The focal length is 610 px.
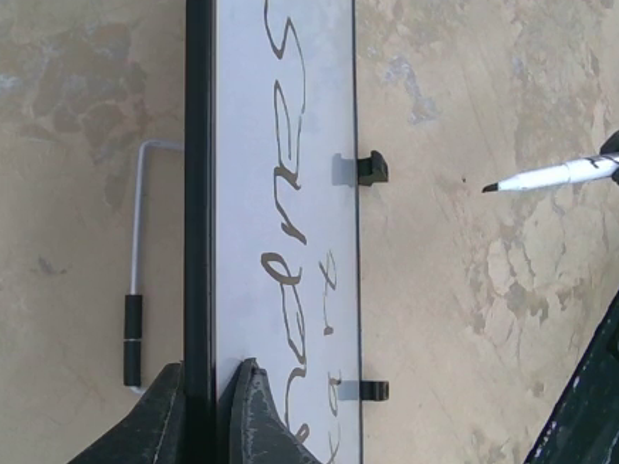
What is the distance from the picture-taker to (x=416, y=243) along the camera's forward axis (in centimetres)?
46.6

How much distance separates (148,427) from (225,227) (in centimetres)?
4.8

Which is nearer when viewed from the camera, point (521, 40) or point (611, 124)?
point (521, 40)

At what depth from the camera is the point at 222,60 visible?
134 mm

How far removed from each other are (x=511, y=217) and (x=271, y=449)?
45.8 cm

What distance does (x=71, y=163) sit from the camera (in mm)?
351

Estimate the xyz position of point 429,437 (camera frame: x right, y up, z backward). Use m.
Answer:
(0.087, -0.151, -0.448)

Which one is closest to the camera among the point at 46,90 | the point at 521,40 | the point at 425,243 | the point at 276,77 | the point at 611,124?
the point at 276,77

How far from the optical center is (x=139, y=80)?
37.9 cm

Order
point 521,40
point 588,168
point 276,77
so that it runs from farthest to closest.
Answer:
1. point 521,40
2. point 588,168
3. point 276,77

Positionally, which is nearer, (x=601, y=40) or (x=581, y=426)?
(x=581, y=426)

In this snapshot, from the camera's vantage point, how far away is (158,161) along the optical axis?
1.235 feet

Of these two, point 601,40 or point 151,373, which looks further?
point 601,40

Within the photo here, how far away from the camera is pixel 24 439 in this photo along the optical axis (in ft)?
1.035

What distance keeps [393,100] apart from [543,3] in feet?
0.640

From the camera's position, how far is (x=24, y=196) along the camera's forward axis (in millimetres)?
335

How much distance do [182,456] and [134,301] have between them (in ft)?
0.857

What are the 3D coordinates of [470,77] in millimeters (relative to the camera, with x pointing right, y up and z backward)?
(127, 123, -515)

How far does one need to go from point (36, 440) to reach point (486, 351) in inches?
13.13

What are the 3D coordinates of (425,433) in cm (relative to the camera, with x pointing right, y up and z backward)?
(8.4, -14.8, -44.6)

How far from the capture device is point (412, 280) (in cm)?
46.0

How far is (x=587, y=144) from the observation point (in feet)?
1.871

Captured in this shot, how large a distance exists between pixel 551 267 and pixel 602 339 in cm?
8.2
